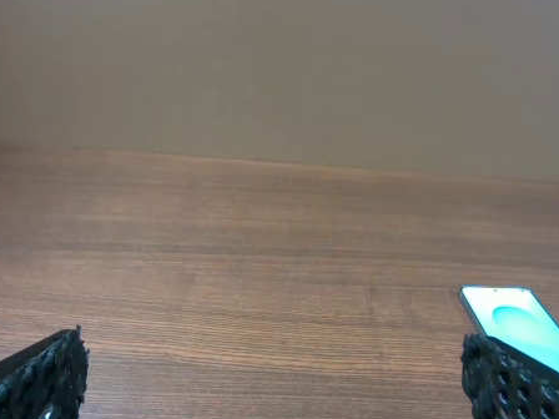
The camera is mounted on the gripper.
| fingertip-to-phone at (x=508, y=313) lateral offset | right: 0.199 meters |
